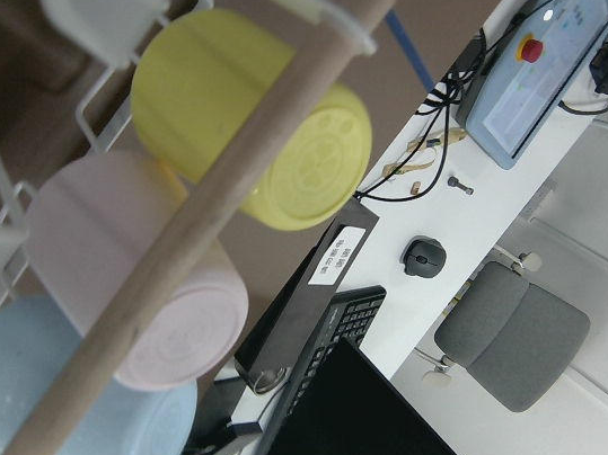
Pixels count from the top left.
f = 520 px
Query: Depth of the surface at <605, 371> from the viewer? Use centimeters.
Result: 198.4 centimeters
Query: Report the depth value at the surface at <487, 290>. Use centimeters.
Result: 196.7 centimeters
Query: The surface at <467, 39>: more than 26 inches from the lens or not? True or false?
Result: false
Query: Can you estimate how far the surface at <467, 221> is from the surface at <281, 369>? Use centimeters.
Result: 45.5 centimeters
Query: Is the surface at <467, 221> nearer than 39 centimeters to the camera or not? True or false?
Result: false
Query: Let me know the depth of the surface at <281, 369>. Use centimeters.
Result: 69.4 centimeters
